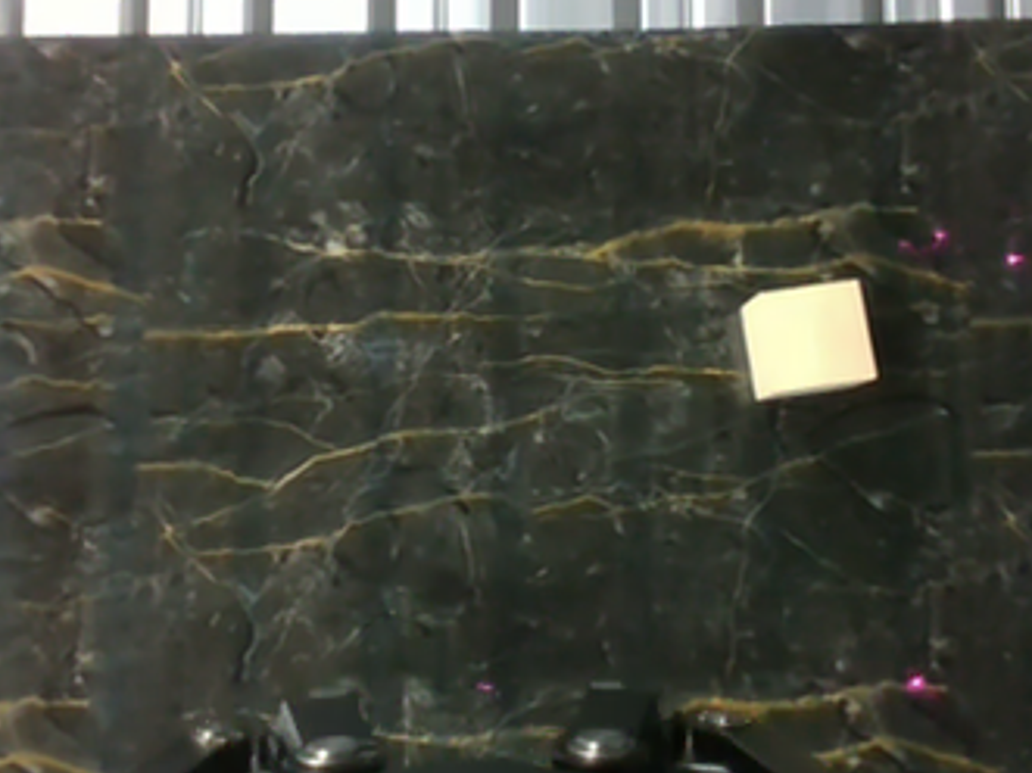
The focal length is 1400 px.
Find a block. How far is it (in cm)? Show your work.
Location: (805, 338)
Edges: (742, 350), (872, 330)
Size in pixels = √((872 - 742)² + (350 - 330)²) = 132 px
Real size ≈ 4.0 cm
Distance from the camera = focal length · real size / size in pixels = 1400 · 4.0 / 132 = 42.4 cm
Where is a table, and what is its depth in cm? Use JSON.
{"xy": [266, 494], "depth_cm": 43.3}
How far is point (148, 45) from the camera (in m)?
0.45
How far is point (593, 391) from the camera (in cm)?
43.9
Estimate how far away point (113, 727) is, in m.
0.42
